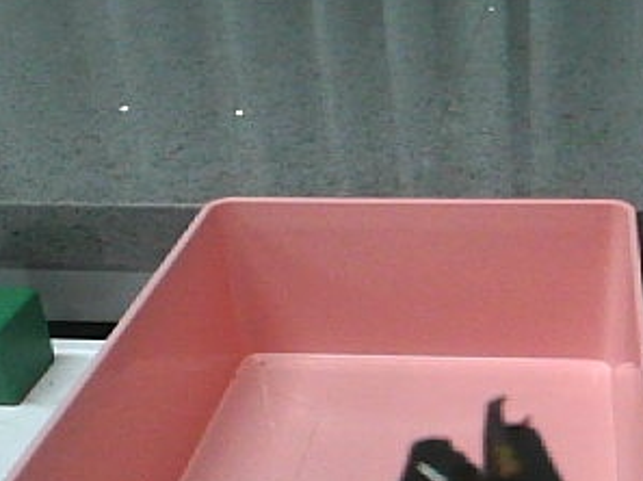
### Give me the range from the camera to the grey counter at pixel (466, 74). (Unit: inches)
Its depth is about 32.3 in.

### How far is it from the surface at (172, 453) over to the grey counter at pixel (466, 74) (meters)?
They're about 0.406 m apart.

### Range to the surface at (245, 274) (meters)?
I'd say 0.626 m.

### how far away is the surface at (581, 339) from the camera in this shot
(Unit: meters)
Somewhere near 0.602 m.

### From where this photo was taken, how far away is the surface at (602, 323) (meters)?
Close to 0.594 m.

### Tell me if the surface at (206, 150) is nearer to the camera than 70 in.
Yes

